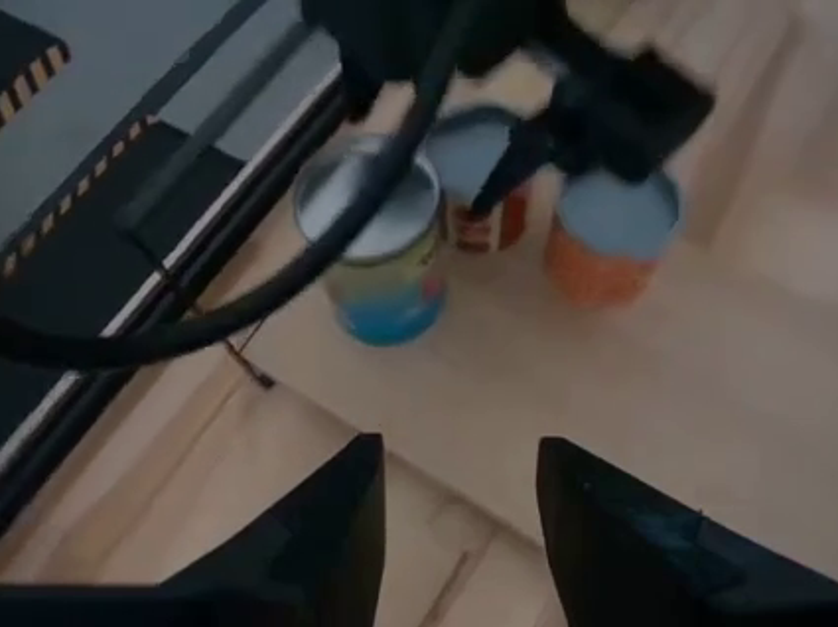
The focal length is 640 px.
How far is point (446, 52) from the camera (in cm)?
16.7
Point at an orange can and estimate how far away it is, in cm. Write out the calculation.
Location: (618, 219)
Opposite edges: (549, 238), (671, 242)
Span in the image = √((671 − 549)² + (242 − 238)²) = 122 px
Actual span ≈ 6.0 cm
Depth = focal length × actual span ÷ span in the image = 640 × 6.0 ÷ 122 = 31.5 cm
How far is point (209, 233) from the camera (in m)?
0.44
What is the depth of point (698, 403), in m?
0.34
